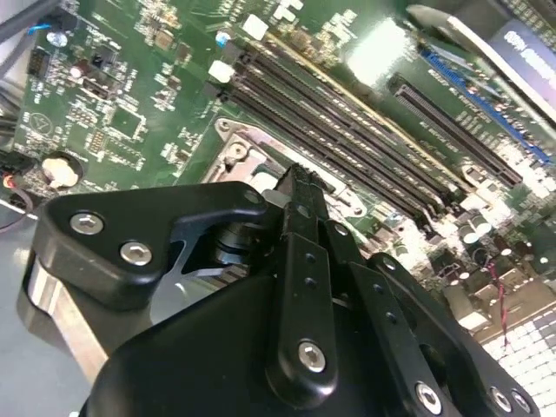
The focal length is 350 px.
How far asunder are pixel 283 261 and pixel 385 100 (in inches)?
4.68

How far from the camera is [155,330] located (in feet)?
0.202

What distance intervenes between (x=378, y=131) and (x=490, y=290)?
0.135 m

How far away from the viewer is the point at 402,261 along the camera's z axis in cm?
22.3

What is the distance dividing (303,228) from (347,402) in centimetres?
5.5

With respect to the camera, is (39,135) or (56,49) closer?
(56,49)

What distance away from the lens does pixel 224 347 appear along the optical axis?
0.211 feet

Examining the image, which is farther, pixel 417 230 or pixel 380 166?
pixel 417 230

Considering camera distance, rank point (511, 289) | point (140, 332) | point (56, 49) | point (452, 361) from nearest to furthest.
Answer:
point (140, 332) → point (452, 361) → point (56, 49) → point (511, 289)

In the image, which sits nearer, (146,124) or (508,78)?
(508,78)

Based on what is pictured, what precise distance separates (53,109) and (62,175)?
38mm

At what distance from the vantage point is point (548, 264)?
0.206 meters

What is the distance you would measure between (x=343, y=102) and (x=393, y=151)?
0.128 ft

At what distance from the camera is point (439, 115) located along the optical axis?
0.165 meters

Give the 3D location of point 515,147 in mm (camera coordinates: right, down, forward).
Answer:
(127, -32, 182)

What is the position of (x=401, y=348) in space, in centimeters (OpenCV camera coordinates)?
(2.7, 3.1, 7.4)

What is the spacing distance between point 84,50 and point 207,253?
129 mm

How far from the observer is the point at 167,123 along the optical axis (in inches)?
7.26

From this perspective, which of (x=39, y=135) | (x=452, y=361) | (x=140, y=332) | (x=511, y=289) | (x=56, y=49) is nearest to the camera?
(x=140, y=332)

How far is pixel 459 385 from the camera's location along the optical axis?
8.4cm

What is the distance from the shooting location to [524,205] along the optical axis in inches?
7.98

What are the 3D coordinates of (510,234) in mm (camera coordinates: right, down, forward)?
(147, 17, 215)

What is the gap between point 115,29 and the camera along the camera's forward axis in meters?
0.159
